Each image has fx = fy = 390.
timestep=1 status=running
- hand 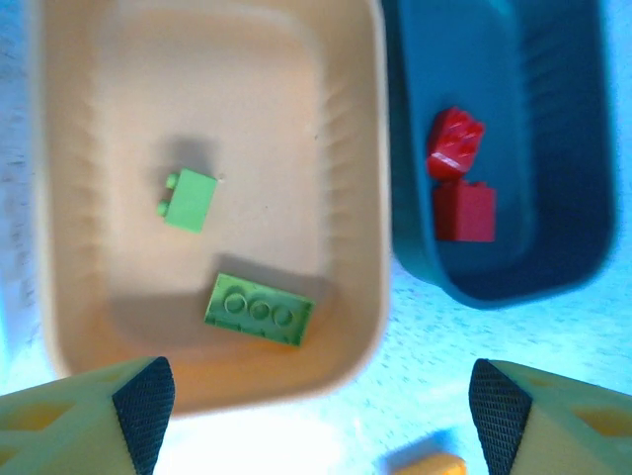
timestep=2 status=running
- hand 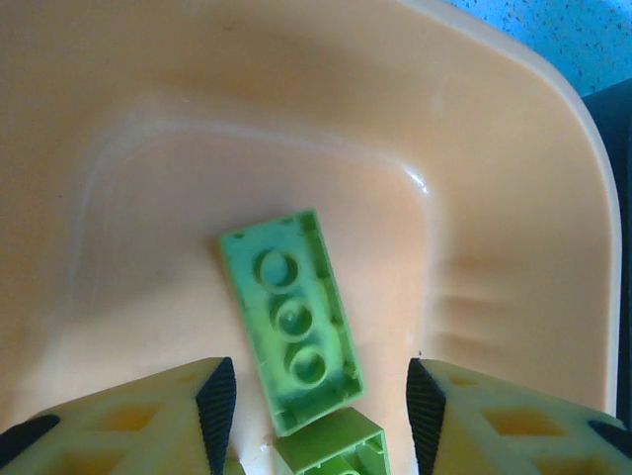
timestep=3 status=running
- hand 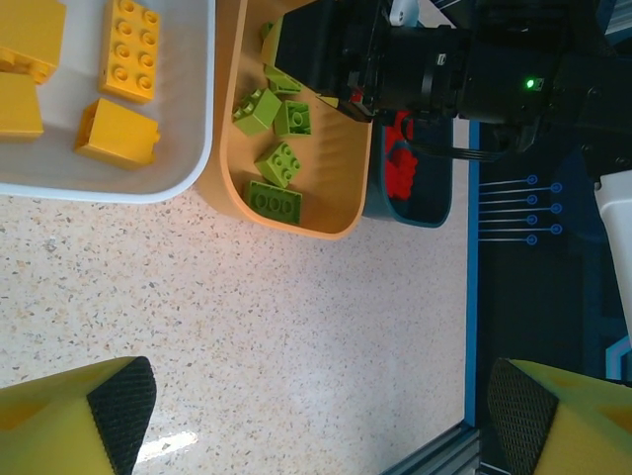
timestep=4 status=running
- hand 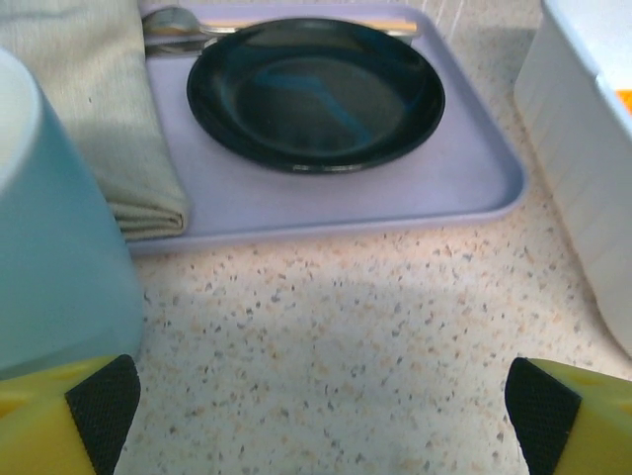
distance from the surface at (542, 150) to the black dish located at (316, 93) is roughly 134 millimetres
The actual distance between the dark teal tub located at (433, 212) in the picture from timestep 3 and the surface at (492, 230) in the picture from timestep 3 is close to 299 millimetres.
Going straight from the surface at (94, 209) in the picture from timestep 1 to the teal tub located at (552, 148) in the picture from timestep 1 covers 328 millimetres.
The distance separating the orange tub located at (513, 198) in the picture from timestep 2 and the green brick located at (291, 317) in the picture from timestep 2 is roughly 87 millimetres.
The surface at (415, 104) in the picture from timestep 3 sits 261 millimetres from the camera.
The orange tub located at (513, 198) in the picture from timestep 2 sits 134 millimetres from the camera.
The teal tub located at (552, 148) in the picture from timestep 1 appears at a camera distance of 302 millimetres.
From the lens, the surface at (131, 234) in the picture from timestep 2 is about 112 millimetres away.
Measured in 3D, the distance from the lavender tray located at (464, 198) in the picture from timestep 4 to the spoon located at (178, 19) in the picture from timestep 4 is 230 millimetres.
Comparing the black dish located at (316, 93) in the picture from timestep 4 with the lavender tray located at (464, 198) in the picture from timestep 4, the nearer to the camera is the lavender tray.
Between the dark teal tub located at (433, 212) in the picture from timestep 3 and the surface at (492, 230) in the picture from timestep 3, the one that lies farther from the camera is the surface at (492, 230) in the picture from timestep 3.
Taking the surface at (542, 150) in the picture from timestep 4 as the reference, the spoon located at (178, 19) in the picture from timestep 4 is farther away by 56 millimetres.
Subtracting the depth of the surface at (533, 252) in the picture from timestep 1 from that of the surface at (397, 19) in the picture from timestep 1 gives -97 millimetres.
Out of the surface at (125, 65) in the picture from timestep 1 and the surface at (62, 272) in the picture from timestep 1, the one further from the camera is the surface at (125, 65) in the picture from timestep 1.
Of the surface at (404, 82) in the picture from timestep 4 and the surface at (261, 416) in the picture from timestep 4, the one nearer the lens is the surface at (261, 416) in the picture from timestep 4.
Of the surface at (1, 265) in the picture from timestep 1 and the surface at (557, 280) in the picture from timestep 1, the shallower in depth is the surface at (1, 265) in the picture from timestep 1.
